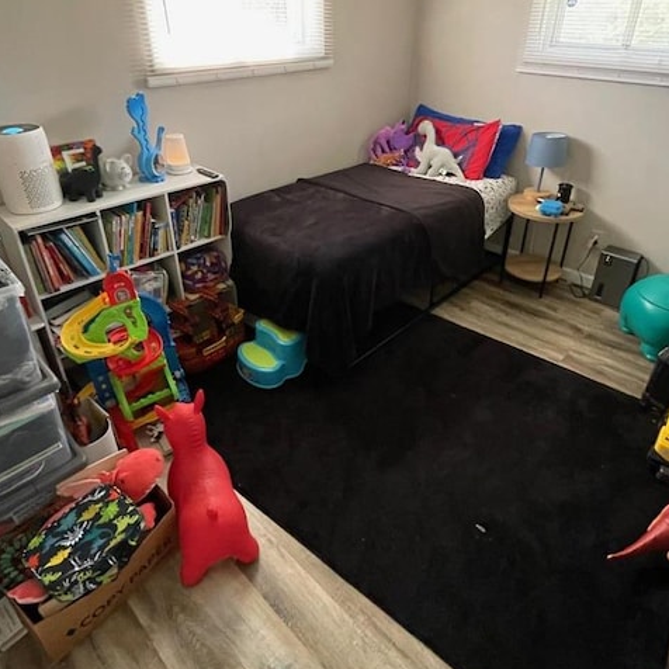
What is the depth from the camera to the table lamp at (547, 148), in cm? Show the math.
Edge pixels: (526, 151), (569, 150)
Physical size parallel to the image plane ~ 25.3 cm
Apparent size = sqrt((569 - 526)**2 + (151 - 150)**2) = 43 px
Focal length ~ 490 px
Distance from the camera = focal length * physical size / apparent size = 490 * 25.3 / 43 = 288.3 cm
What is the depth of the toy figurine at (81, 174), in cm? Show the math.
Edge pixels: (77, 142), (77, 201)
Physical size parallel to the image plane ~ 23.6 cm
Apparent size = 201 - 142 = 59 px
Distance from the camera = focal length * physical size / apparent size = 490 * 23.6 / 59 = 196.0 cm
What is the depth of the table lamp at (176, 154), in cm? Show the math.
Edge pixels: (172, 133), (179, 175)
Physical size parallel to the image plane ~ 19.9 cm
Apparent size = sqrt((179 - 172)**2 + (175 - 133)**2) = 43 px
Distance from the camera = focal length * physical size / apparent size = 490 * 19.9 / 43 = 226.8 cm
